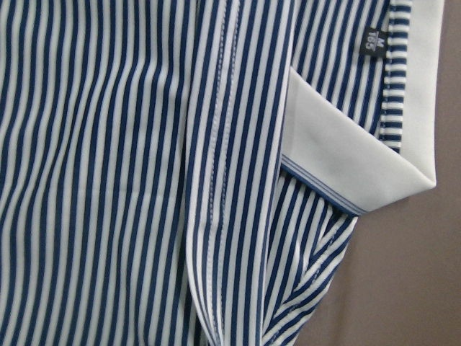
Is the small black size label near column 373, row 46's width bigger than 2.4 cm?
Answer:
No
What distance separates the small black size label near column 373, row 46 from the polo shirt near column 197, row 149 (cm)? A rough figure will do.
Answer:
11 cm
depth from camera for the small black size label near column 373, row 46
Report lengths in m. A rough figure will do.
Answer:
0.17 m
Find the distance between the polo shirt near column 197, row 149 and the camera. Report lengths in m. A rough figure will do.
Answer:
0.16 m
